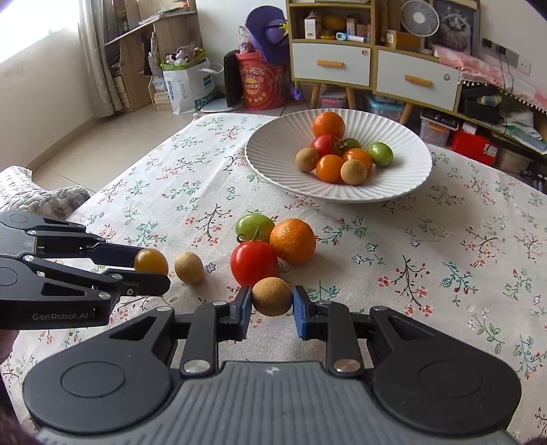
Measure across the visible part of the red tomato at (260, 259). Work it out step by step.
Actual size ~ 3.5 cm
Edges: (231, 269), (276, 254)
Size in pixels = sqrt((276 - 231)**2 + (269 - 254)**2) = 47 px
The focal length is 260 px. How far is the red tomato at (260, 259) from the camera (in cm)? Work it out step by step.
Depth = focal length * actual size / size in pixels = 260 * 3.5 / 47 = 19.4 cm
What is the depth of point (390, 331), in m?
0.070
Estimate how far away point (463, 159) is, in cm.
28.9
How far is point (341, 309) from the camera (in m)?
0.089
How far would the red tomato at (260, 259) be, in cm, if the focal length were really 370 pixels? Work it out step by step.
Depth = focal length * actual size / size in pixels = 370 * 3.5 / 47 = 27.6 cm
